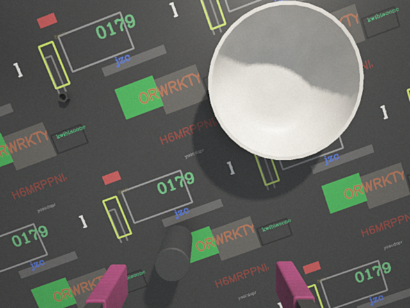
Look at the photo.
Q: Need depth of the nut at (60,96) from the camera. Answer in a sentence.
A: The depth is 25.4 cm.
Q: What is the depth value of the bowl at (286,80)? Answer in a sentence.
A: It's roughly 25.2 cm from the lens.
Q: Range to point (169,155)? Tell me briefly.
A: 26.3 cm.
